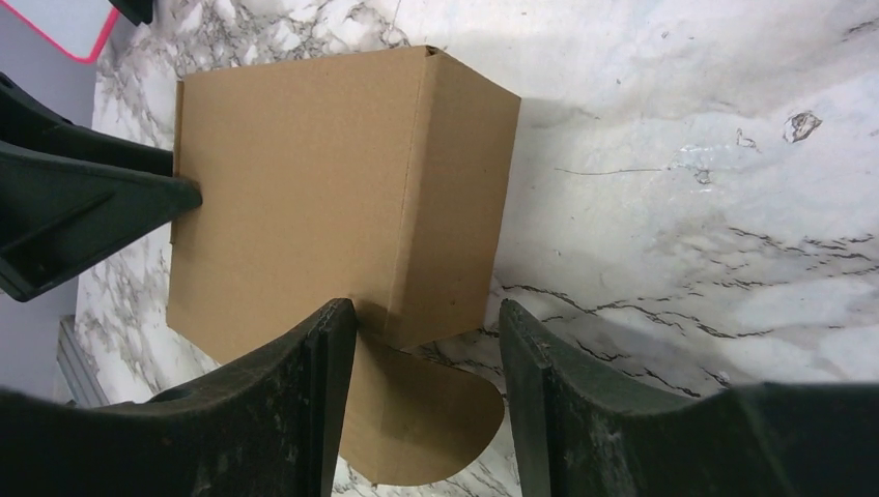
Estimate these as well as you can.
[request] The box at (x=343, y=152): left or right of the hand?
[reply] left
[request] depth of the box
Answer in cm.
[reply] roughly 15.4 cm
